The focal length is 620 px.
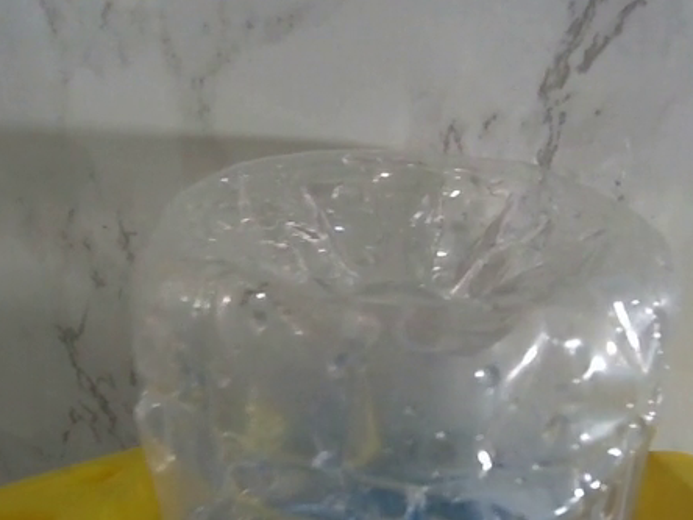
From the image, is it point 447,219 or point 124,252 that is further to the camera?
point 124,252

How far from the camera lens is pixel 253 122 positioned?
0.357ft

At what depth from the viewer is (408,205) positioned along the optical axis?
97 millimetres

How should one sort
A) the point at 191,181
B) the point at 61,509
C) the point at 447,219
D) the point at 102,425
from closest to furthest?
the point at 61,509, the point at 447,219, the point at 191,181, the point at 102,425

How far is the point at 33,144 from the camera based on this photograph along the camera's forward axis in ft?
0.418

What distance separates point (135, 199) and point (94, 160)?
0.011 m

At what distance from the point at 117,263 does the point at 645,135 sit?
0.341ft

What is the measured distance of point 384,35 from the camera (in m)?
0.095

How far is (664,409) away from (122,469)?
0.087 metres

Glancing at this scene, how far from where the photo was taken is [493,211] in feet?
0.310

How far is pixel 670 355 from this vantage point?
0.099 meters

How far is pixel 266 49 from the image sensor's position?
0.337ft

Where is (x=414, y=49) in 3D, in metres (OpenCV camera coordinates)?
(0.011, -0.033, 0.094)

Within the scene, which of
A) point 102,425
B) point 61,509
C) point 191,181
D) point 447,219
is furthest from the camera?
point 102,425

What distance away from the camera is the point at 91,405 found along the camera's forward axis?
0.501ft

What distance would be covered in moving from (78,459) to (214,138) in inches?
3.83

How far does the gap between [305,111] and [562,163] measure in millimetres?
43

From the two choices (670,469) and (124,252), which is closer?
(670,469)

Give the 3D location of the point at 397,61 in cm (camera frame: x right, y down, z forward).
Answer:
(0.8, -3.1, 9.6)

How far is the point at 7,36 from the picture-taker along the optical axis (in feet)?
0.391

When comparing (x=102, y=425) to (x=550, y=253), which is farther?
(x=102, y=425)

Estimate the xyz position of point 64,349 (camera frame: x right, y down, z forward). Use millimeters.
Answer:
(-64, 20, 148)

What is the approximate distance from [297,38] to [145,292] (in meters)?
0.062
